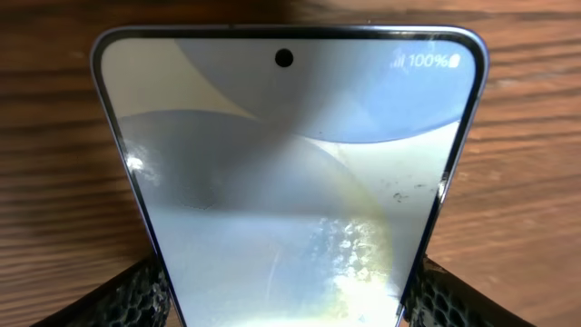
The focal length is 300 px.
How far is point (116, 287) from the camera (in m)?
0.068
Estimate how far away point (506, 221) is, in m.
0.117
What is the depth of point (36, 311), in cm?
10.0
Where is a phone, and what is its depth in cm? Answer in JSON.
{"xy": [289, 127], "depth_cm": 6.1}
